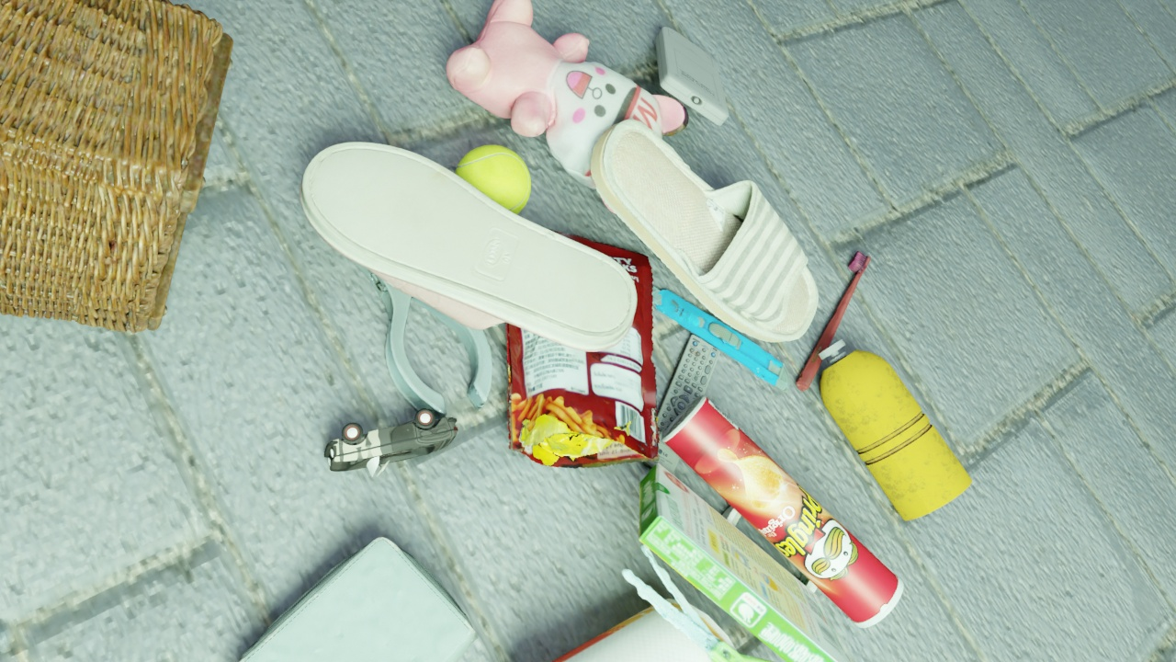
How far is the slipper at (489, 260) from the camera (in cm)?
65.2
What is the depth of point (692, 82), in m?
0.846
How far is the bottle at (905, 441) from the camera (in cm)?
76.5
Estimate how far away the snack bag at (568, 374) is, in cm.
68.8
